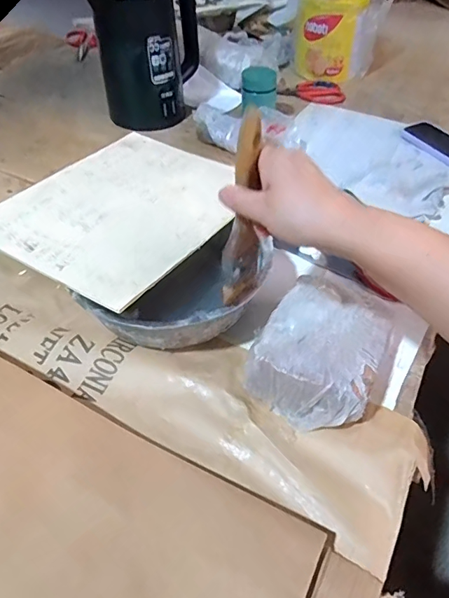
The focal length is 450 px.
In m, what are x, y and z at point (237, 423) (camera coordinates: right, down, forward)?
(0.013, 0.119, 0.424)

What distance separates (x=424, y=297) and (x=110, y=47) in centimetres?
74.5

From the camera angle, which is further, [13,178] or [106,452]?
[13,178]

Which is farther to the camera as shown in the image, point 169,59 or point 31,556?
point 169,59

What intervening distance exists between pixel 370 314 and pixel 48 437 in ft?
1.053

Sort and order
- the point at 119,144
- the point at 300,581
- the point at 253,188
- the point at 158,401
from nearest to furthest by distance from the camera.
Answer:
the point at 300,581, the point at 253,188, the point at 158,401, the point at 119,144

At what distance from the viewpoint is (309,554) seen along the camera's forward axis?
0.322 meters

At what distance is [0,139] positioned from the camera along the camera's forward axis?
2.748 feet

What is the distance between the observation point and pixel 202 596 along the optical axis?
315mm

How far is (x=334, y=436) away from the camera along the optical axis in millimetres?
413

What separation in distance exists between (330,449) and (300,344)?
0.100 meters

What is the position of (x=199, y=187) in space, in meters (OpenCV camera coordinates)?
(-0.029, -0.140, 0.569)

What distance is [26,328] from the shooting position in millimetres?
510

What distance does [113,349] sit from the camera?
0.482m

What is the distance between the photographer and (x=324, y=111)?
925mm

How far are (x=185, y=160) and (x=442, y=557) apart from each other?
38.69 inches

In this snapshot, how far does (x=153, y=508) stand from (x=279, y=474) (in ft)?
0.357

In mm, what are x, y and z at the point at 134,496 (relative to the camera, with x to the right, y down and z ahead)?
(-71, 159, 366)

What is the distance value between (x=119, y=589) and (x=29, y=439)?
0.475 ft

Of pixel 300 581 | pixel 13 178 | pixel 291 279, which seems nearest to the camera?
pixel 300 581

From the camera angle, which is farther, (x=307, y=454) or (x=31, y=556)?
(x=307, y=454)

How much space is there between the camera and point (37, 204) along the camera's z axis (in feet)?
1.797

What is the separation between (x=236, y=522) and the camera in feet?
1.135
